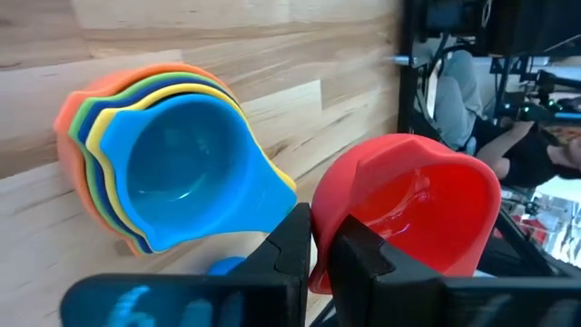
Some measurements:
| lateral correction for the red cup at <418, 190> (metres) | right: 0.04 |
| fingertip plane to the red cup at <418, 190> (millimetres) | 12 |
